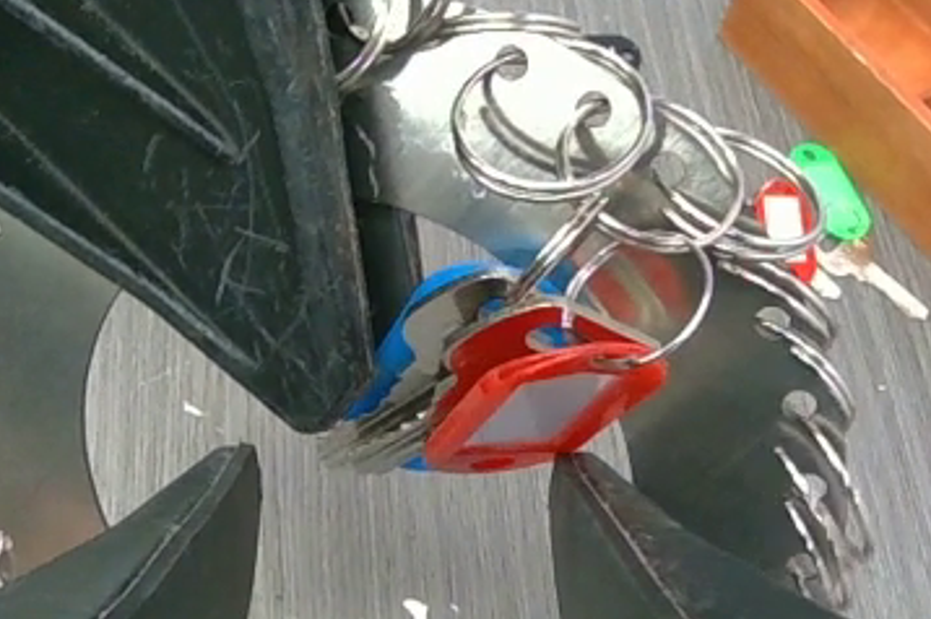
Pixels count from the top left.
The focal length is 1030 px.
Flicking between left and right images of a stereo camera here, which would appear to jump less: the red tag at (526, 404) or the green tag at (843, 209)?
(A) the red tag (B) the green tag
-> (B)
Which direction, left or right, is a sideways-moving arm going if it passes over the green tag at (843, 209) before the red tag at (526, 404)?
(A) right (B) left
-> (B)
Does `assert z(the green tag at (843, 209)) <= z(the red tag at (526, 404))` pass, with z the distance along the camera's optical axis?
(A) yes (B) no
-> (B)
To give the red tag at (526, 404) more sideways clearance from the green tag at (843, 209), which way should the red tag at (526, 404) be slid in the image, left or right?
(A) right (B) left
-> (B)
